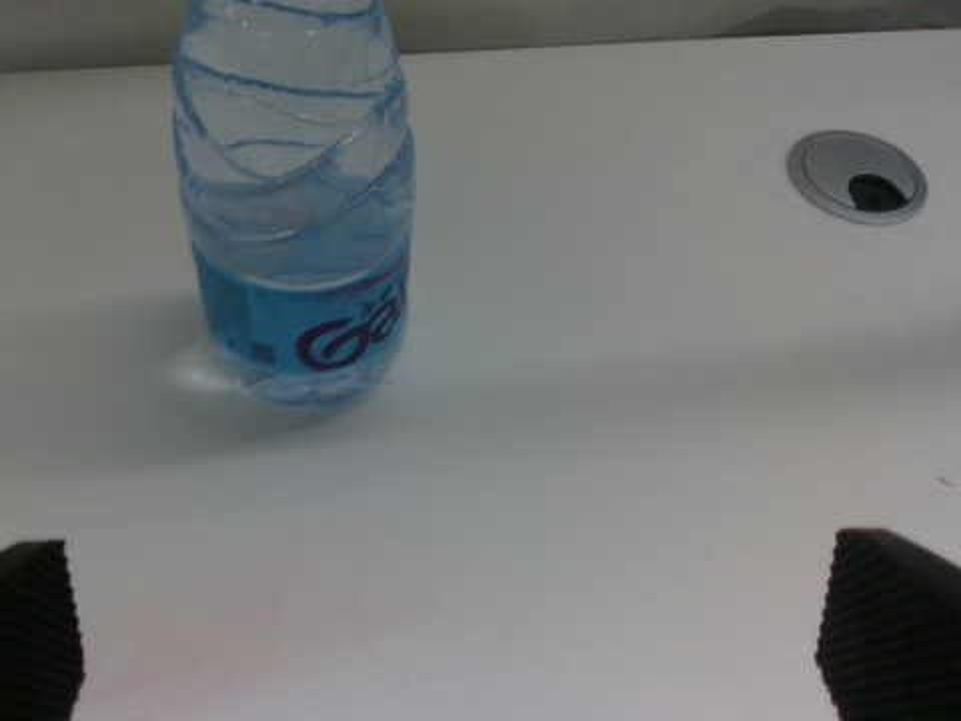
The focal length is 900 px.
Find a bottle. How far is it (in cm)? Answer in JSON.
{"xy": [277, 227], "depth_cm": 23.6}
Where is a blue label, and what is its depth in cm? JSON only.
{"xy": [299, 331], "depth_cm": 26.4}
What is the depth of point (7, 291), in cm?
31.7
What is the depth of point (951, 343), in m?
0.329
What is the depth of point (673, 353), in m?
0.318
